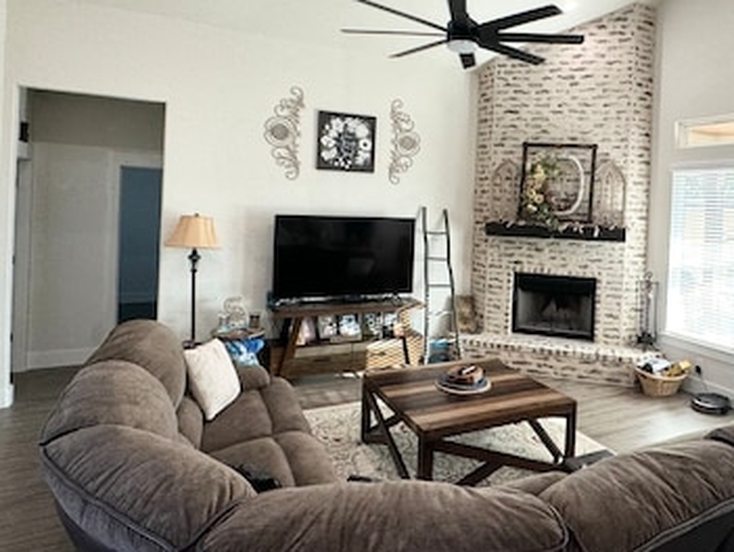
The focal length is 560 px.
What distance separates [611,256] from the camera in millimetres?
5140

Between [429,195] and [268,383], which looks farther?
[429,195]

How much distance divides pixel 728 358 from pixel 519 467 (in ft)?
8.16

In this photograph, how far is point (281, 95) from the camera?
5388 mm

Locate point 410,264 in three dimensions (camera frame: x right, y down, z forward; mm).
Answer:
(490, -136, 5691)

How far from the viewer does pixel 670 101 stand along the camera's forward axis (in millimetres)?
4736

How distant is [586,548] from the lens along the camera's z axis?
1.35m

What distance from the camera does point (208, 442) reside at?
9.82 ft

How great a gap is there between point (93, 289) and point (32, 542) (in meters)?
3.14

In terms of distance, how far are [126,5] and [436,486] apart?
4803mm

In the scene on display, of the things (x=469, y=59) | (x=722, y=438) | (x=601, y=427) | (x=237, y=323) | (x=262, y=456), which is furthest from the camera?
(x=237, y=323)

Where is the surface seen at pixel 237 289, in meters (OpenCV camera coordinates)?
(-1.12, 0.09, 5.55)

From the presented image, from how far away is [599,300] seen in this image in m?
5.25

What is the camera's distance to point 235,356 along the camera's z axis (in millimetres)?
4788

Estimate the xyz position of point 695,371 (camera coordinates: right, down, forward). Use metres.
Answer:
(2.97, 0.87, 4.65)

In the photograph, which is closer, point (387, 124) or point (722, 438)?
point (722, 438)

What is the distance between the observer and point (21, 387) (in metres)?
5.36

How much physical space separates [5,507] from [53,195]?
3079 millimetres

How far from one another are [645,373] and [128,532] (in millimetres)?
4351

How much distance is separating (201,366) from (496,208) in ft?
11.8

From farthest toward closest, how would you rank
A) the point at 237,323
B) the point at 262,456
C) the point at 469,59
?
the point at 237,323 → the point at 469,59 → the point at 262,456

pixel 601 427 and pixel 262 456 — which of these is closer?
pixel 262 456

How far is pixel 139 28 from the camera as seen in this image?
16.2 ft
